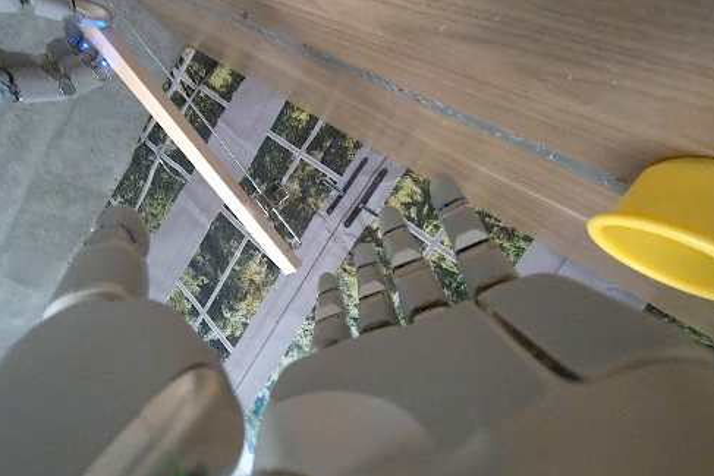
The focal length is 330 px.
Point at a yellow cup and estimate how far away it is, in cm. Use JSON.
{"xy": [698, 229], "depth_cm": 16.6}
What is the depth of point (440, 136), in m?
0.380
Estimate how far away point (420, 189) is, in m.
0.583
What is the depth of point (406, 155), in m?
0.539
